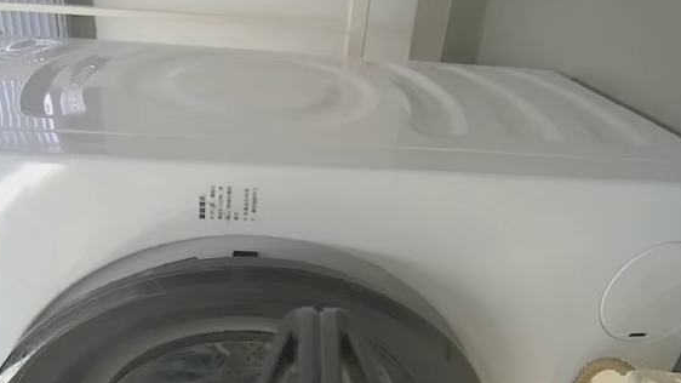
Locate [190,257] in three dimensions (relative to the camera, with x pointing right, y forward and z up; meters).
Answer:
(-0.109, 0.428, -0.049)

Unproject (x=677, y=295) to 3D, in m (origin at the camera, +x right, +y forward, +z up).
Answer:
(0.296, 0.536, -0.092)

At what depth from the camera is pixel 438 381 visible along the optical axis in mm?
492

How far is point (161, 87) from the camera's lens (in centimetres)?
55.2

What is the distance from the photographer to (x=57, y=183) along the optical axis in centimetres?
41.7

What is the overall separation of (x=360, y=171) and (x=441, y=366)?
174 mm

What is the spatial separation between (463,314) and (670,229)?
18.6cm

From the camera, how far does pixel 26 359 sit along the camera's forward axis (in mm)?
421

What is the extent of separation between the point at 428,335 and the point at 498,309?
0.272 feet

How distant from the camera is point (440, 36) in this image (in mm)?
1196

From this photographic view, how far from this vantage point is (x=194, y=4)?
1211mm

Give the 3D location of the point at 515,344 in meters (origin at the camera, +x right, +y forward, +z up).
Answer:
(0.155, 0.531, -0.136)

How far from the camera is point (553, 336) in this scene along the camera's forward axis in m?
0.54

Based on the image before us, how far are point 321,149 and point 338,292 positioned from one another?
0.11 m

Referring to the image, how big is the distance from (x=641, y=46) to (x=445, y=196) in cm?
41.2

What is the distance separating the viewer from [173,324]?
1.407 ft

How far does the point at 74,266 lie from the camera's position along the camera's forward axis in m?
0.44

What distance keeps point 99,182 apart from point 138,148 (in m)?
0.04
